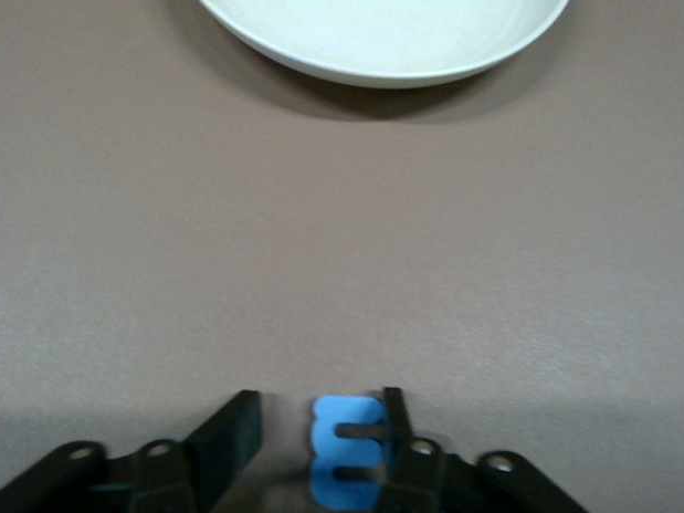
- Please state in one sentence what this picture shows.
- The picture shows two black gripper fingers, a blue object with a wavy edge and slots, and part of a pale, round dish on a plain surface.
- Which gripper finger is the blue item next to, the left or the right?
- The right gripper finger.
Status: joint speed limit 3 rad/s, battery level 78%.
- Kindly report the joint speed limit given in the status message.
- The joint speed limit is 3 rad/s.
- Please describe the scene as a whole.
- A plain greyish-beige surface fills most of the view, with a pale, round dish partly visible at the top edge. At the bottom, two black gripper fingers extend into the frame, and a blue object with a scalloped edge and slots lies against the inner side of the right one.
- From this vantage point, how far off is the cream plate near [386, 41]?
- Roughly 0.21 m from the viewpoint.
